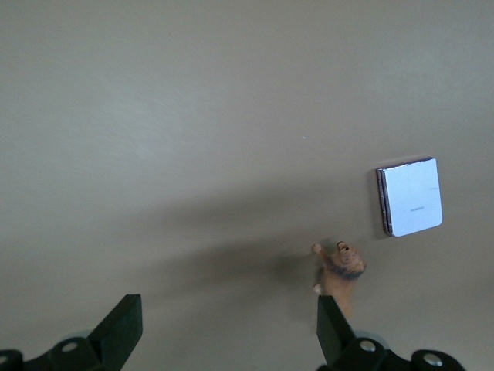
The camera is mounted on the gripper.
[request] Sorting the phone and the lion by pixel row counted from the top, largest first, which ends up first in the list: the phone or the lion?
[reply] the lion
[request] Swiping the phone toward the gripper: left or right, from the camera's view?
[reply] left
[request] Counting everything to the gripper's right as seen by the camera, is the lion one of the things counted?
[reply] yes
